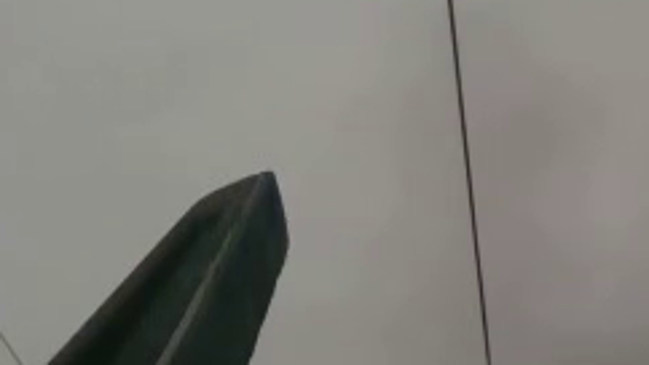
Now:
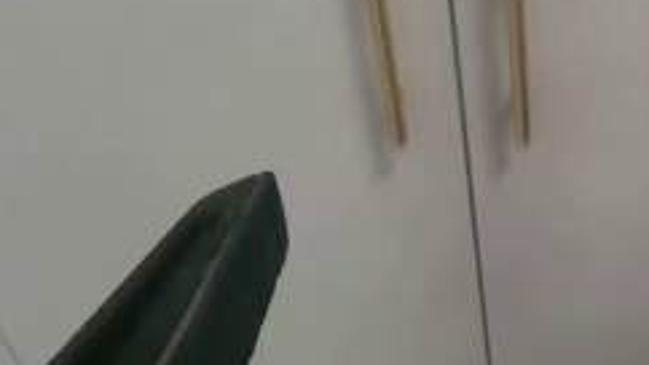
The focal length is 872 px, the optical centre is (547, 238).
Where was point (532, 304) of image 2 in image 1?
[523, 142]
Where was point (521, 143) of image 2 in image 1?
out of view
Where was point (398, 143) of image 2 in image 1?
out of view
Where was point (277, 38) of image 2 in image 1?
out of view
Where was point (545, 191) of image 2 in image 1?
out of view
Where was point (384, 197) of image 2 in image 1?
out of view
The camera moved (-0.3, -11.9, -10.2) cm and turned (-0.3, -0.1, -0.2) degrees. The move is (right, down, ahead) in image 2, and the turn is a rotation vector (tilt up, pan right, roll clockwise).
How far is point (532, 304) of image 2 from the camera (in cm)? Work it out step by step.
Same point in image 1: (523, 142)
Lens distortion: small
Without the rotation = (523, 142) rotated by (0.3, 0.1, 0.2) degrees = (525, 137)
Disparity in y = 137 − 304 = -167 px
Pixels from centre = 137 − 238 = -101 px
Depth = (focal length × move down − pixels from centre × move ahead) ÷ disparity = (872 × (-11.9) − (-101) × (-10.2)) ÷ (-167) = (-10376.8 − 1030.2) ÷ (-167) = -11407 ÷ (-167) = 68.3 cm
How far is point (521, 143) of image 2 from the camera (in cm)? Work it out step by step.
Same point in image 1: out of view, so can't triangulate
Estimated depth ≈ 56.6 cm
